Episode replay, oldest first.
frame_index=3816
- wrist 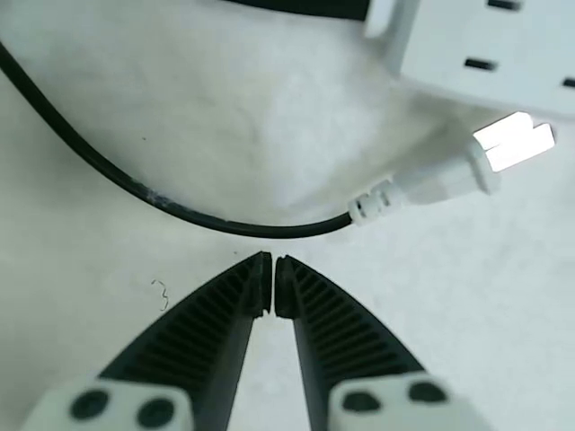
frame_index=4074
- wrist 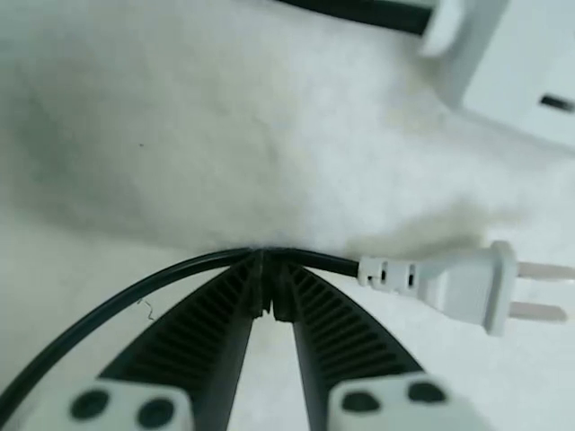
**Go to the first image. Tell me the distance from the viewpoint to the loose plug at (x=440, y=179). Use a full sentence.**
The photo places the loose plug at (x=440, y=179) at a depth of 4.7 inches.

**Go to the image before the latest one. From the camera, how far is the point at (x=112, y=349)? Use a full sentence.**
From the lens, the point at (x=112, y=349) is about 6.9 inches away.

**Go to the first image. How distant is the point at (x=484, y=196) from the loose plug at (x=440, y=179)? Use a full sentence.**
The estimated distance from the point at (x=484, y=196) to the loose plug at (x=440, y=179) is 0.9 inches.

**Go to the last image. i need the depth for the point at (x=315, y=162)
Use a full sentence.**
Seen from the camera, the point at (x=315, y=162) lies at a depth of 5.1 inches.

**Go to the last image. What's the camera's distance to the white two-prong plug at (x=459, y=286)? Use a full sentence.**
The camera is separated from the white two-prong plug at (x=459, y=286) by 5.1 inches.

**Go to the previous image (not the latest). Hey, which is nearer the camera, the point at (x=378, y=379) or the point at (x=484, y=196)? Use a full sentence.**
Of the point at (x=378, y=379) and the point at (x=484, y=196), nearest the camera position is the point at (x=378, y=379).

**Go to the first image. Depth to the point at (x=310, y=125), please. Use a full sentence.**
The point at (x=310, y=125) lies at roughly 5.0 inches from the camera.

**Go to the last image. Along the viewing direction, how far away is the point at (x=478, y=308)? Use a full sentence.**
Relative to the camera, the point at (x=478, y=308) sits at a depth of 5.2 inches.

